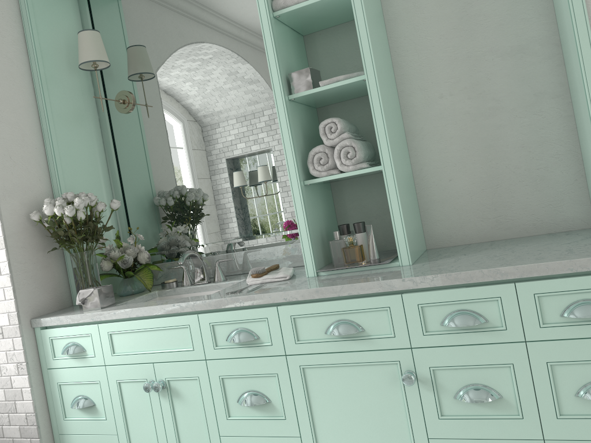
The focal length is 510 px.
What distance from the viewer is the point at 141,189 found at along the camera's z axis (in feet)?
10.8

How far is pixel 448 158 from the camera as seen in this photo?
8.39 ft

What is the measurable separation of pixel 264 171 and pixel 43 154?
130 cm

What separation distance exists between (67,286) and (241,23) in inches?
72.2

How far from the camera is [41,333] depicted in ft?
8.89

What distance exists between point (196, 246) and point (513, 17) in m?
2.13

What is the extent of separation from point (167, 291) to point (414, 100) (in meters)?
1.74

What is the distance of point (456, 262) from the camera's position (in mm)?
2077

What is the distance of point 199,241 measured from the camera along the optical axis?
315 centimetres

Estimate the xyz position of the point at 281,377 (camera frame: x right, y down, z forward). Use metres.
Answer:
(-0.06, 0.76, 2.18)

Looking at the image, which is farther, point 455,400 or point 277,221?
point 277,221

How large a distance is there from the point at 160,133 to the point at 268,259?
41.8 inches

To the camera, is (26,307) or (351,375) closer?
(351,375)

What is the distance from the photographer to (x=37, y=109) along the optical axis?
3003mm

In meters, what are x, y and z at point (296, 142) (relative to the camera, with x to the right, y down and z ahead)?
(0.01, -0.28, 2.46)

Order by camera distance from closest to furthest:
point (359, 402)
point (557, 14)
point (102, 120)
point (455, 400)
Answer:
point (455, 400) < point (359, 402) < point (557, 14) < point (102, 120)

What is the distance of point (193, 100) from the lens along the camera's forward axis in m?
3.10

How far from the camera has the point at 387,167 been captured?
2.24 metres

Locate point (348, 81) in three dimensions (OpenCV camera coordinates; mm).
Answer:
(240, -538, 2322)

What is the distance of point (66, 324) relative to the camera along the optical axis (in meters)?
2.69

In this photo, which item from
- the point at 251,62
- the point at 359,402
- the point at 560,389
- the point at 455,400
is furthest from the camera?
the point at 251,62

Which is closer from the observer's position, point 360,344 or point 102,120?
point 360,344

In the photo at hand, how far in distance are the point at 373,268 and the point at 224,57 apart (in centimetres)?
154
